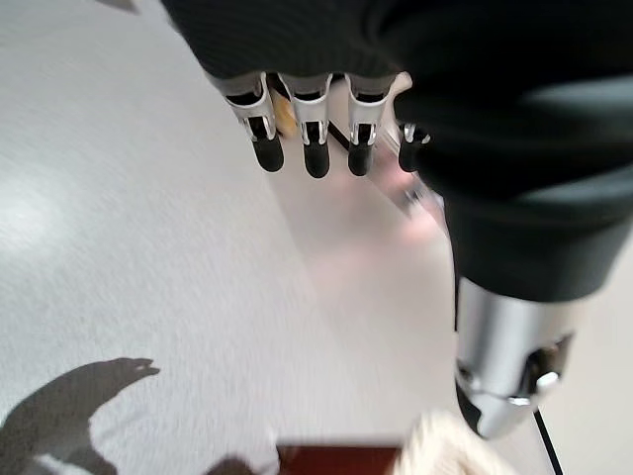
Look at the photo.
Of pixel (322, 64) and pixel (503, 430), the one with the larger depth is pixel (503, 430).
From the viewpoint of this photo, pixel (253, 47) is 2.7 inches away.
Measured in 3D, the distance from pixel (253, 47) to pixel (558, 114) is 2.4 inches.
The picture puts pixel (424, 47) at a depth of 2.0 inches.
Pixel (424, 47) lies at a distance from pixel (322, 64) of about 1.0 inches.
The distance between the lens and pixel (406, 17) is 2.0 inches.
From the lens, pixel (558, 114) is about 1.8 inches away.
